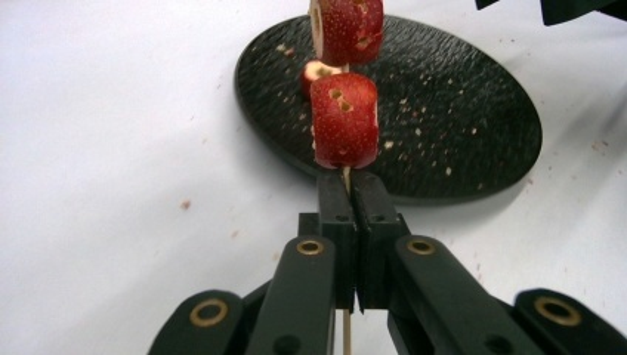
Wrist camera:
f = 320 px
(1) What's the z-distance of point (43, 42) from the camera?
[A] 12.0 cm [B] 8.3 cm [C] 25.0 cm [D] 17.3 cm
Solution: [C] 25.0 cm
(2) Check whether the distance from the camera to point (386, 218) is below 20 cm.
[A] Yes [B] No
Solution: [A] Yes
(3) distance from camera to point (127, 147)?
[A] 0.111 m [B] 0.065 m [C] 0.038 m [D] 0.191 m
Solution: [D] 0.191 m
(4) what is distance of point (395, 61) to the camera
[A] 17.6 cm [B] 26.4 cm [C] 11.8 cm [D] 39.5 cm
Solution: [B] 26.4 cm
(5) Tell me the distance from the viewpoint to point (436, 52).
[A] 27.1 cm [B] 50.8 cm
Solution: [A] 27.1 cm
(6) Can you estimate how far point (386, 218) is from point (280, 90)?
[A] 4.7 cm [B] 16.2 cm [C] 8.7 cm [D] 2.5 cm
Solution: [B] 16.2 cm
